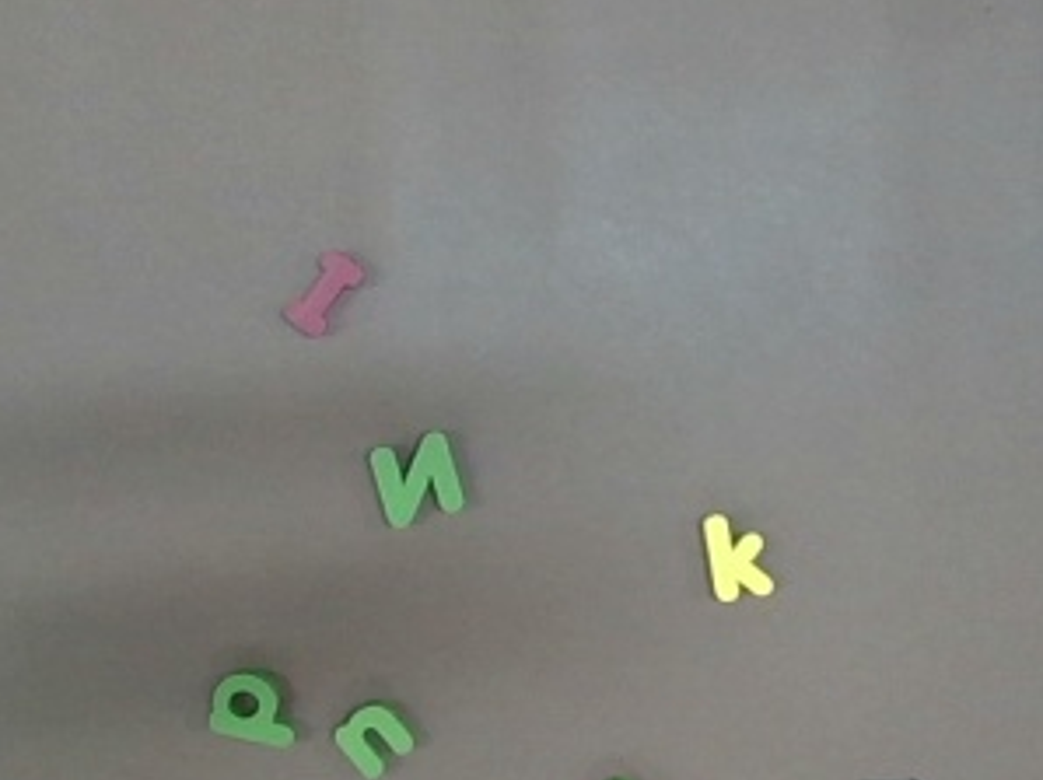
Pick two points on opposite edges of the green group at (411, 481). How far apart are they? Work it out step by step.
Physical size ≈ 3.2 cm
Endpoints: (374, 492), (455, 469)
Size in the image = √((455 - 374)² + (492 - 469)²) = 84 px
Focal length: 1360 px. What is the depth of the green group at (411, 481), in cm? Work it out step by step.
Depth = focal length × physical size / size in the image = 1360 × 3.2 / 84 = 51.8 cm
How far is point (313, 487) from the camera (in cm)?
51.4
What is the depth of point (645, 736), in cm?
51.9
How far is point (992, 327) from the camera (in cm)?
52.8
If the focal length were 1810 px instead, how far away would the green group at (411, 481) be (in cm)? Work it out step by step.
Depth = focal length × physical size / size in the image = 1810 × 3.2 / 84 = 69.0 cm
